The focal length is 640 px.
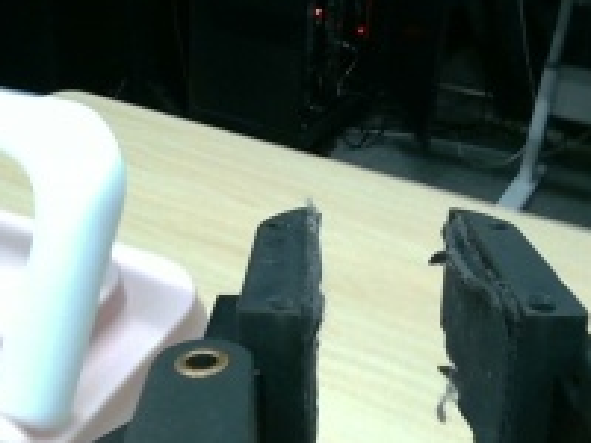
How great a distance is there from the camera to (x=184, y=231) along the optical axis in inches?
20.02

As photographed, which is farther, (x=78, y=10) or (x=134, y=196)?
(x=78, y=10)

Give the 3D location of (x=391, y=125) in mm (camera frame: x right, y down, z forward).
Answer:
(348, -346, 2303)

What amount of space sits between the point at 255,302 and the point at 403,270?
408mm

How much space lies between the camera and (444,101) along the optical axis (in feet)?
8.162

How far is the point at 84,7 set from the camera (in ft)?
5.519

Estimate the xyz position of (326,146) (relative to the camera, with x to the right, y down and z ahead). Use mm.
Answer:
(106, -253, 2156)

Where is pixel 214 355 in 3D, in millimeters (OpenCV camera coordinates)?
(-9, 15, 71)

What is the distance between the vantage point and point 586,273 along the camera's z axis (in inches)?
18.90

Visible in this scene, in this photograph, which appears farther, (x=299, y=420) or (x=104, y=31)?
(x=104, y=31)

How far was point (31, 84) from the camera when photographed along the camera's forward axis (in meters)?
1.610

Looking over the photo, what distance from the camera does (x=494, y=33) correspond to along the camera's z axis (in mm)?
2246

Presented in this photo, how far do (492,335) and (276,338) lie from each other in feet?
0.090

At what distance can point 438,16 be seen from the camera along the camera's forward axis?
6.519 feet

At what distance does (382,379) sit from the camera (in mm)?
377

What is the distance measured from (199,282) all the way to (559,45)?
1600 mm

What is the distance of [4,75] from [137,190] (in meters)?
1.158

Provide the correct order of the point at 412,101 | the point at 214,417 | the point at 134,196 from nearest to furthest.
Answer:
1. the point at 214,417
2. the point at 134,196
3. the point at 412,101

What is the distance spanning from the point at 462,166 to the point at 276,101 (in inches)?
25.26

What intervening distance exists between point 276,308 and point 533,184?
199.4cm

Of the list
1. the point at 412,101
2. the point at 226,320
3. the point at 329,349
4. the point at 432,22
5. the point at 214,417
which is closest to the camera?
the point at 214,417

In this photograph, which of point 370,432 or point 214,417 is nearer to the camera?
point 214,417

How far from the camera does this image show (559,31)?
5.631 feet
